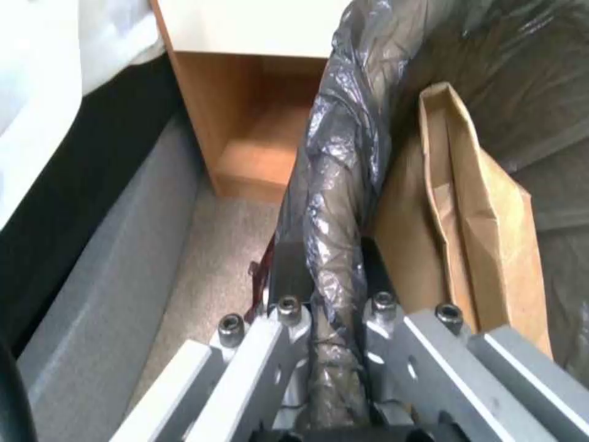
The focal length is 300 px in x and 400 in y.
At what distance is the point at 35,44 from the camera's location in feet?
0.881

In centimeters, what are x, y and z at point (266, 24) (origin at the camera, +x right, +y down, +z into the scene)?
(-3.5, -19.1, 39.4)

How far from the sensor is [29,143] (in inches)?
11.28

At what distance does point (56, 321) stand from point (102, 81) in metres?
0.237

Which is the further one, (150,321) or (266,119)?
(266,119)

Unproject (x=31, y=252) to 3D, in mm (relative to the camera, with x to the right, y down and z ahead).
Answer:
(-301, 27, 347)

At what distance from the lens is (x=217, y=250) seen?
0.629 meters

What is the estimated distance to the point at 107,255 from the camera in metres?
0.438

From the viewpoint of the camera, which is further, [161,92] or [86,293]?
[161,92]

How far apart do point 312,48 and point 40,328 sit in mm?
433

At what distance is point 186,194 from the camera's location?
0.624m

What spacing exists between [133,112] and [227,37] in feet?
0.541

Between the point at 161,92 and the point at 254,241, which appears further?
the point at 254,241

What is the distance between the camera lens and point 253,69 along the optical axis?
73.2 centimetres

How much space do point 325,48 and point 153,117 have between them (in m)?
0.296

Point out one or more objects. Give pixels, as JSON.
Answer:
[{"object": "trash bin", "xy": [343, 202]}]

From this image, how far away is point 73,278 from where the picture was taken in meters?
0.408

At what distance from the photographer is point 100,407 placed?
449 mm
